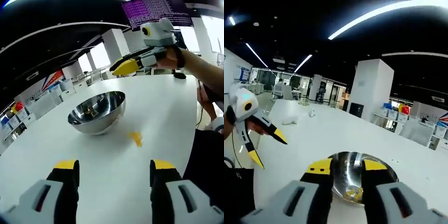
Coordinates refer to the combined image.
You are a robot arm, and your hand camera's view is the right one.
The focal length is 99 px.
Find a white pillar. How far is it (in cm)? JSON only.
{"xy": [373, 89], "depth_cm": 283.4}
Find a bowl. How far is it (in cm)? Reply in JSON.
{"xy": [356, 155], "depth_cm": 29.0}
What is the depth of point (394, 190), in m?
0.047
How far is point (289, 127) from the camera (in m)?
0.537
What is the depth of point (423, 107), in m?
6.054
